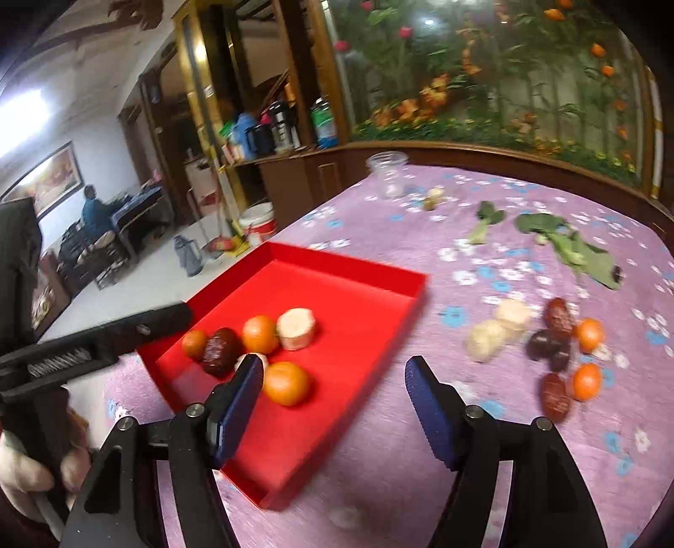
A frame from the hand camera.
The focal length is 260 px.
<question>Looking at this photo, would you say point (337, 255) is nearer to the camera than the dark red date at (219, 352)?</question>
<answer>no</answer>
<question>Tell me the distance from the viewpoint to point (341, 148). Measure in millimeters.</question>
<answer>Roughly 1335 mm from the viewpoint.</answer>
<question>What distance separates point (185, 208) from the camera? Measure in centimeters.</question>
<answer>The depth is 312.5 cm.</answer>
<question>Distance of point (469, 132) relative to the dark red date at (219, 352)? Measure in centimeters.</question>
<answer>Approximately 138.3 cm.</answer>
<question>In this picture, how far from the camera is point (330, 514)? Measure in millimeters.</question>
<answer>120 mm, roughly.</answer>
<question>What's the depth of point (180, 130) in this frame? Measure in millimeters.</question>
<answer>Looks like 3079 mm.</answer>
